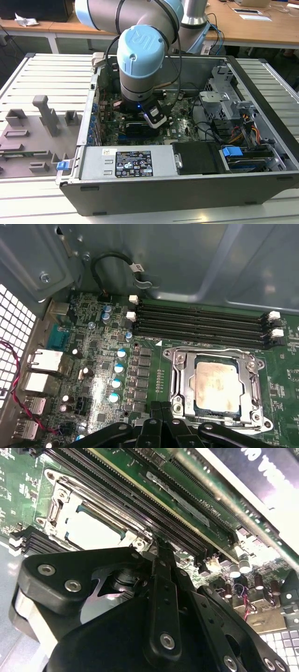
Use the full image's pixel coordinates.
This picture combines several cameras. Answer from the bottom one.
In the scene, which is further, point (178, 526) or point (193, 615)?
point (178, 526)

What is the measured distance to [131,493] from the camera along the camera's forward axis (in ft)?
0.413

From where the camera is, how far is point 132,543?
15.6 centimetres

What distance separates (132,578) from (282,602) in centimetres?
13.7

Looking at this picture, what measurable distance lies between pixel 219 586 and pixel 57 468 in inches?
6.42

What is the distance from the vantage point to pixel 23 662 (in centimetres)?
16.9

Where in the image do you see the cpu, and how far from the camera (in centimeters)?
(94, 532), 15.4 centimeters

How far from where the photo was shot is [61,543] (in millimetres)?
181

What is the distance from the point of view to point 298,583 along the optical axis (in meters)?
0.151

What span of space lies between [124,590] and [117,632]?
0.047m

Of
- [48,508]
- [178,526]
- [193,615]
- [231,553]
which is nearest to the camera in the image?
[193,615]

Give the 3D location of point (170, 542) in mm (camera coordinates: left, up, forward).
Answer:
(-18, 14, 154)

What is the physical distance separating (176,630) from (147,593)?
1.10 inches

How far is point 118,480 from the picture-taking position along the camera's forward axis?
122 millimetres

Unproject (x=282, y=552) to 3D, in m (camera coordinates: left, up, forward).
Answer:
(-0.038, 0.002, 0.051)

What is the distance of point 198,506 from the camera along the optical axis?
12.3 centimetres

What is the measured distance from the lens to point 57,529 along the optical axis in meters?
0.164

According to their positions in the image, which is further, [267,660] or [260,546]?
[260,546]
